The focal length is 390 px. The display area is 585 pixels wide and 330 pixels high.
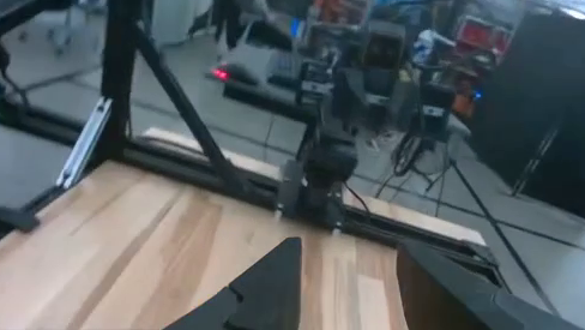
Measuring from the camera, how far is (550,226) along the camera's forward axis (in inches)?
135.35

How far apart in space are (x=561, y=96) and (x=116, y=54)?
13.338 feet

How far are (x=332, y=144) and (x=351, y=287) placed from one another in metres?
0.23

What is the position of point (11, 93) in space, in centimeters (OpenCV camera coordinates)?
(-50.8, -12.9, 74.0)

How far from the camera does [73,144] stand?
68.4 centimetres

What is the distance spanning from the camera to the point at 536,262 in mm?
2766

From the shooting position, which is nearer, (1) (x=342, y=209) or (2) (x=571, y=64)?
(1) (x=342, y=209)

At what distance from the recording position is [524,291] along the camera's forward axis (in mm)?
2418

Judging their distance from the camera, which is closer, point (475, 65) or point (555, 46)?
point (555, 46)

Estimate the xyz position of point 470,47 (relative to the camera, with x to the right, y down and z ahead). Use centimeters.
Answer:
(212.5, -139.9, 459.3)

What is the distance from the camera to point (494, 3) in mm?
4366

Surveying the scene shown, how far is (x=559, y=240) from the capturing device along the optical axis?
3207mm

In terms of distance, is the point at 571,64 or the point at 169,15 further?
the point at 169,15

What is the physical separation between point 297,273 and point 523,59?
489.5cm

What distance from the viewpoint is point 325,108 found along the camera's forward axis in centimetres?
47.3

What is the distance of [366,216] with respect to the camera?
74.6cm

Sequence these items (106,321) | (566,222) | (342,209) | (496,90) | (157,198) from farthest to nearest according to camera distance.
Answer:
(496,90) > (566,222) > (342,209) > (157,198) > (106,321)

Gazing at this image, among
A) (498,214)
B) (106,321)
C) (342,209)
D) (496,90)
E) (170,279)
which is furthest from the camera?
(496,90)

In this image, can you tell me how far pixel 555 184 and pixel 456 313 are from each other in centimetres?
450.9

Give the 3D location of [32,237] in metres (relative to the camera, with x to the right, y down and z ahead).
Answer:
(-0.316, 0.088, 0.488)

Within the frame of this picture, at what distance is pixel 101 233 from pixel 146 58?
275 mm

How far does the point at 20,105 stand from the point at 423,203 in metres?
2.90

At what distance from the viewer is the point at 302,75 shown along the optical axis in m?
0.46
